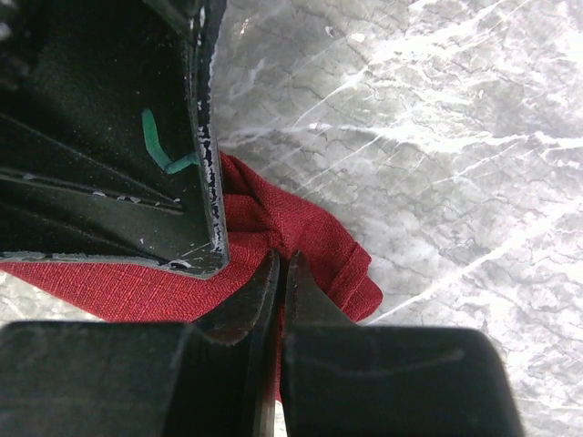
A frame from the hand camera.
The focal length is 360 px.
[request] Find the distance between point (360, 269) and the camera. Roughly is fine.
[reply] 0.16 m.
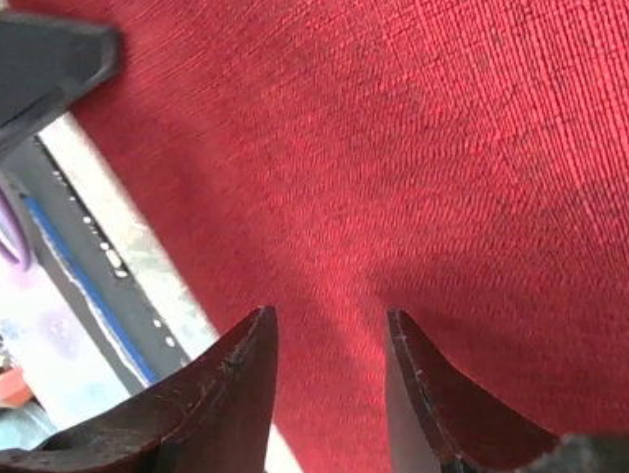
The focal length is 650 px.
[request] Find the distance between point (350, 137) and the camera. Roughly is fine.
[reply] 0.14 m.
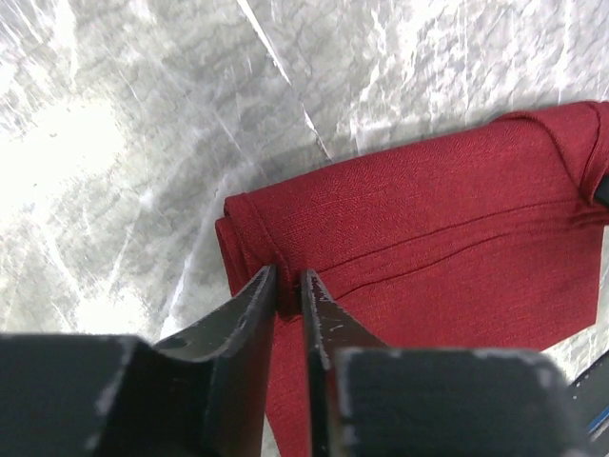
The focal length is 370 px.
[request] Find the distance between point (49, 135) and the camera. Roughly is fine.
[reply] 0.14 m.
